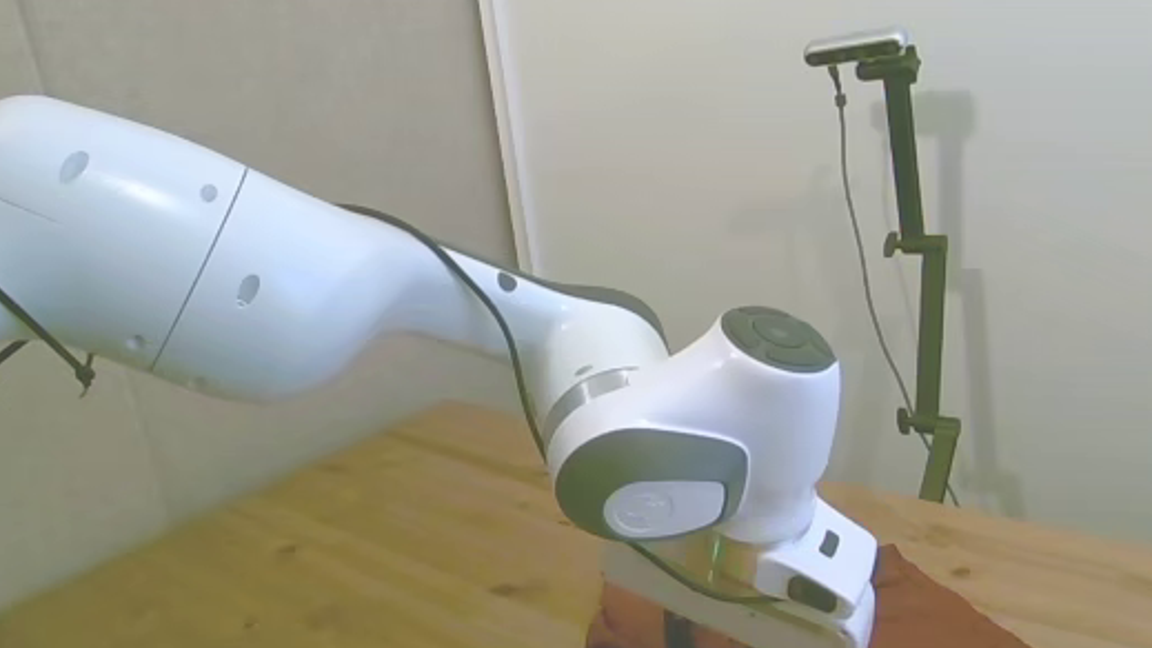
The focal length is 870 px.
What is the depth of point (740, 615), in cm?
60.7
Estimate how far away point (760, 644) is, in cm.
61.0
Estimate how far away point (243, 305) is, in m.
0.381
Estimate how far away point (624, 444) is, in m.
0.477
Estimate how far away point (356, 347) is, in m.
0.433
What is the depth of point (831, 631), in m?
0.572
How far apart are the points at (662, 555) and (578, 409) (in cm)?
17.8
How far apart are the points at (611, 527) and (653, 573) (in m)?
0.157
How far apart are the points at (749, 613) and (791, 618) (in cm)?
2.9
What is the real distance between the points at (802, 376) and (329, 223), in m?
0.263
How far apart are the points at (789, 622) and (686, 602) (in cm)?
7.5
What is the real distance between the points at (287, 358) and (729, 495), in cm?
25.3
